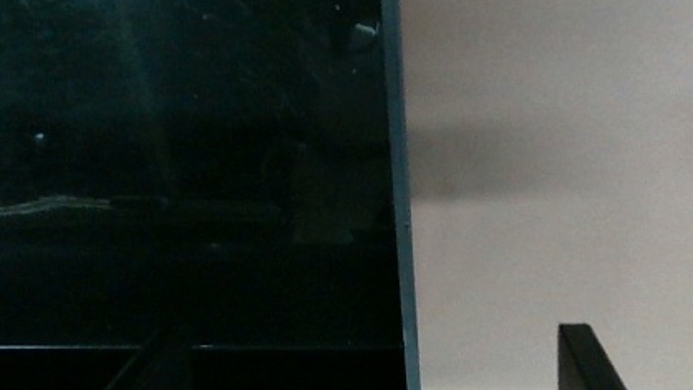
| the box near x=145, y=128 distance from fingertips | 0.149 meters |
